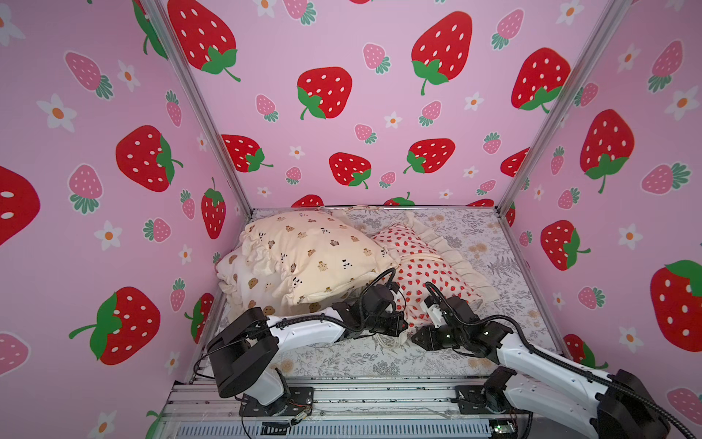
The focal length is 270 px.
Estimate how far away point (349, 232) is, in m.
0.968
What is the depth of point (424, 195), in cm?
124.8
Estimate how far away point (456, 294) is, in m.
0.918
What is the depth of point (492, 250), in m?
1.102
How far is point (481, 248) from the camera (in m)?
1.108
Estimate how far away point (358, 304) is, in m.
0.661
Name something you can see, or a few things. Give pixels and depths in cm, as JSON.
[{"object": "cream bear print pillow", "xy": [309, 256], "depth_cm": 79.5}]
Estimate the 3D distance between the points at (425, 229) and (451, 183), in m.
0.241
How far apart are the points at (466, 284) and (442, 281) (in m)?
0.105
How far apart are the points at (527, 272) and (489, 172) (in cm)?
44.4
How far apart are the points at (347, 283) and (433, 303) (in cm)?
26.1
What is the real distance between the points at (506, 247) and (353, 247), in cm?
67.2
